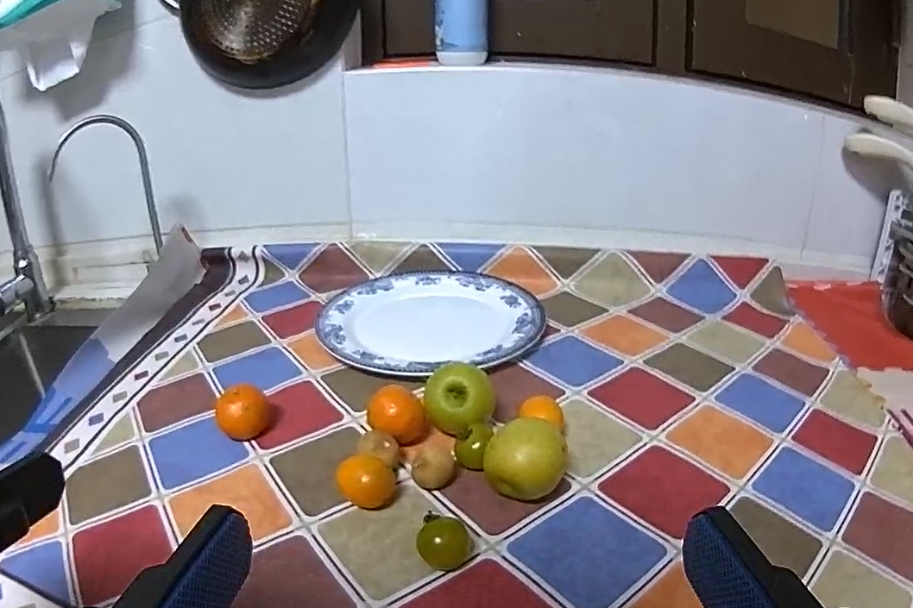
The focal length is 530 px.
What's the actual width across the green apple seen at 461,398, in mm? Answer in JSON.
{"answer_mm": 47}

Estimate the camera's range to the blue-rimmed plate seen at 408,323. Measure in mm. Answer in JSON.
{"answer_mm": 521}

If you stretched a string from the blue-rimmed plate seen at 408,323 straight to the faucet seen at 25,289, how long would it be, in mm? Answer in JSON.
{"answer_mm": 584}

